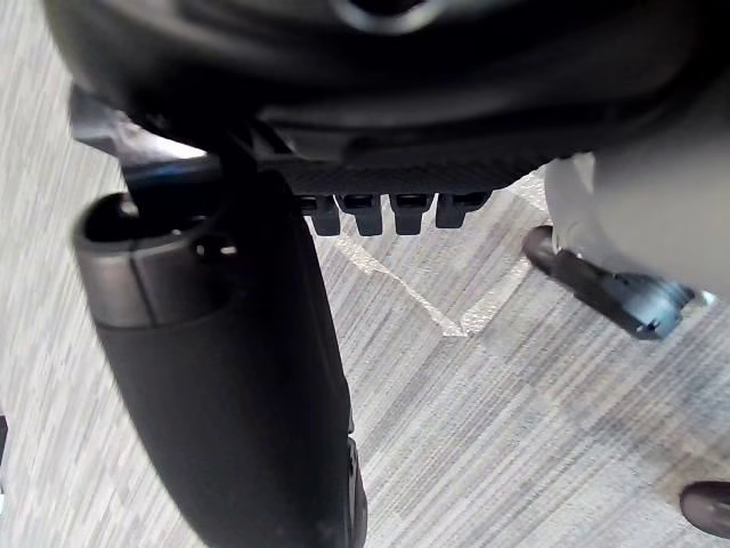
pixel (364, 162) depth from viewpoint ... 0.063 m
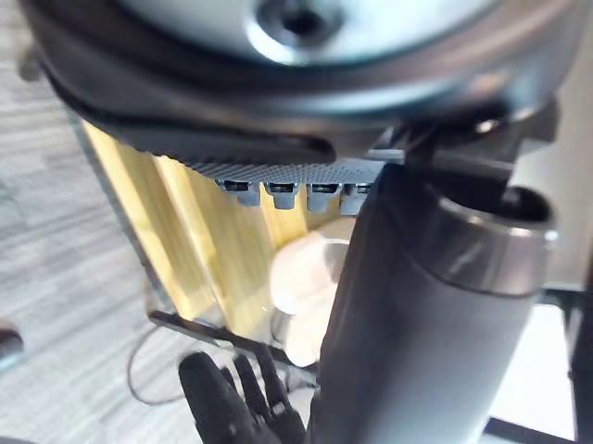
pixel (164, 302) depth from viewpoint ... 0.717 m
